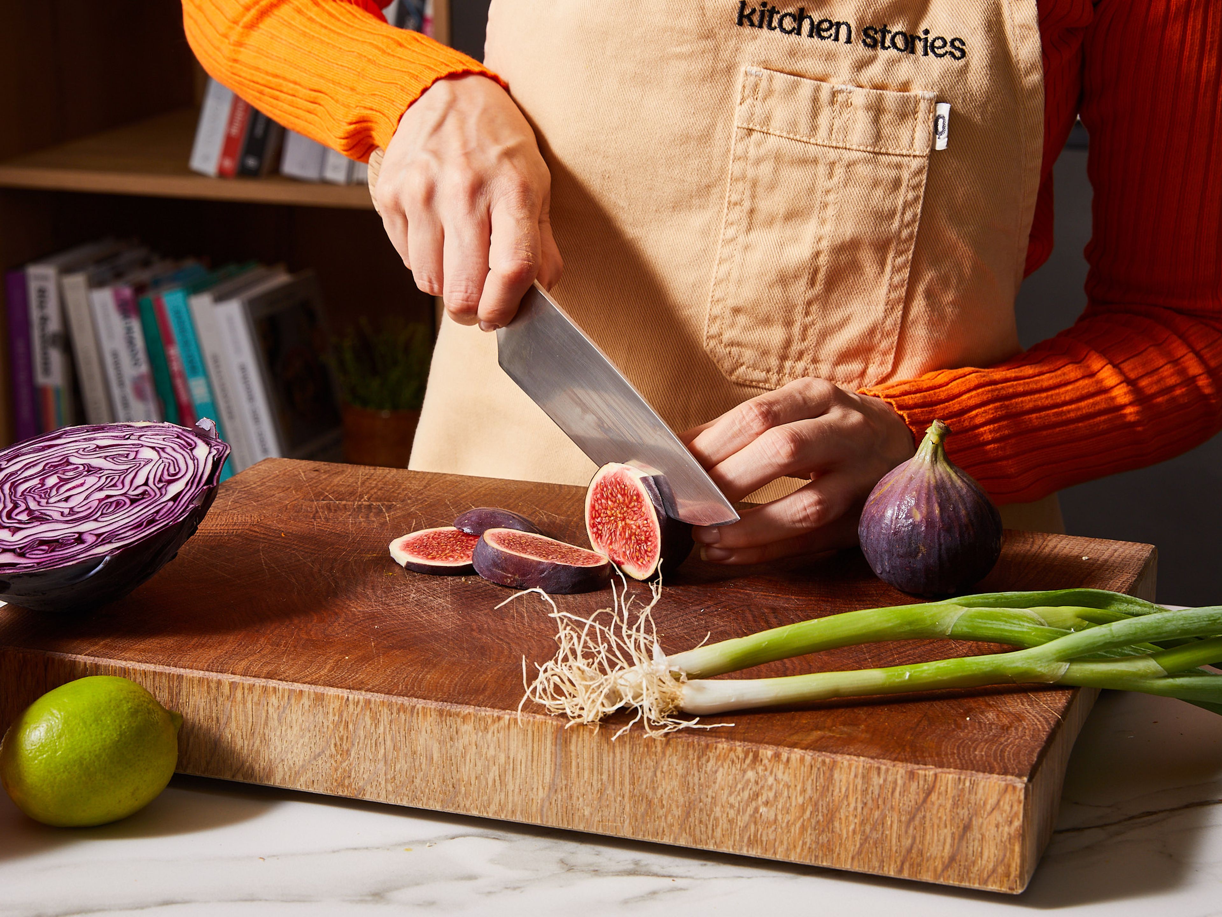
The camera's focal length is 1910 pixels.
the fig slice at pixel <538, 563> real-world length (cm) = 6
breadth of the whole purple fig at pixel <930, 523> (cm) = 6
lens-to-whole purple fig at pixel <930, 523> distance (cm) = 85
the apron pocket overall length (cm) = 15
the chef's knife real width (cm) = 4
